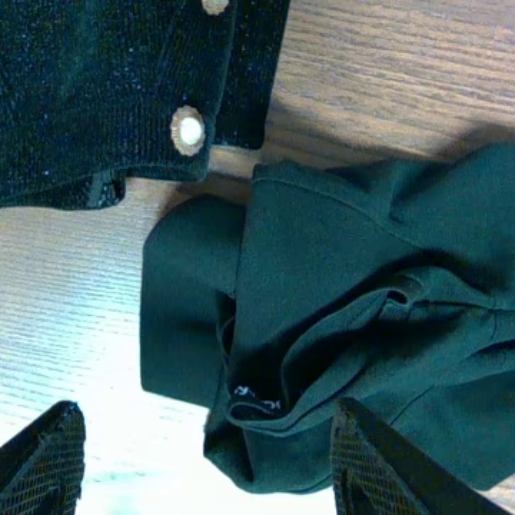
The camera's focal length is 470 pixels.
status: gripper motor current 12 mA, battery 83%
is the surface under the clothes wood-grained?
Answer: yes, it has wood grain
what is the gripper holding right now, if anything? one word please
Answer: nothing
How far forward, along the gripper's axis, is the pale button at (189, 130) from the tips of the jaws (inches)? Roughly is fine. Just the number.
Answer: 6
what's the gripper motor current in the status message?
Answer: 12 mA
What vertical offset, in the gripper frame, lies between the pale button at (189, 130) and the gripper's approach axis (inches)? Roughly is fine.
Answer: 1 up
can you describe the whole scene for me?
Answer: some dark, crumpled fabric items are lying on a wood-grain surface, with a dark piece with buttons at the top left and a dark green piece on the right. two black, textured gripper fingers poke in from the bottom edge, and bright light is glaring off the surface at the lower left.
